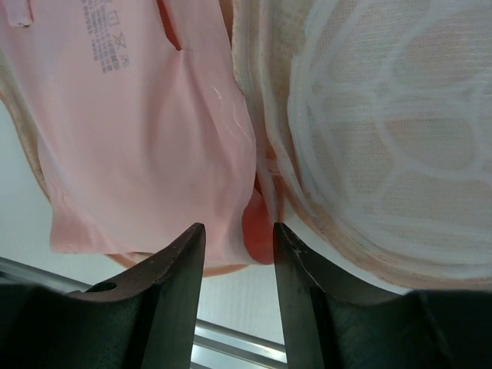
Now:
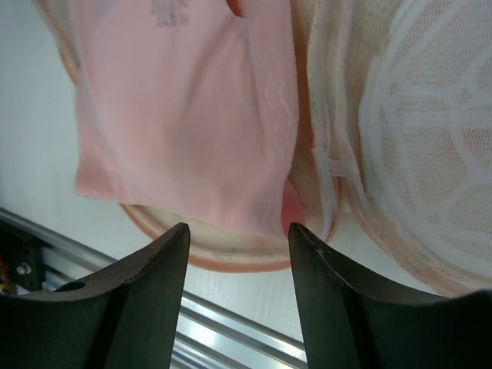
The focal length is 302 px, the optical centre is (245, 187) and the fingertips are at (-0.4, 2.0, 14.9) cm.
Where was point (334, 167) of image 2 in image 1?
[272, 167]
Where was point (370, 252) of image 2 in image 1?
[317, 246]
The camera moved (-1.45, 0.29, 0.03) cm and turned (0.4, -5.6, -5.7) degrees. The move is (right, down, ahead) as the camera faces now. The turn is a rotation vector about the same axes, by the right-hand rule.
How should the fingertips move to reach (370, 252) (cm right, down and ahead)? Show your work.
Match in image 1: (317, 246)
Lens distortion: small, but the shift is too small to rely on once the turn is undone
Depth: about 15.7 cm
Right of the camera = (x - centre x) * depth / focal length = (370 - 245) * 15.7 / 302 = 6.5 cm
Down from the camera = (y - centre y) * depth / focal length = (252 - 187) * 15.7 / 302 = 3.4 cm
Offset = (right, down, depth) - fingertips = (6.5, 3.4, 15.7) - (-0.4, 2.0, 14.9) = (6.9, 1.4, 0.8) cm
Would closing now pinch that exact spot? no
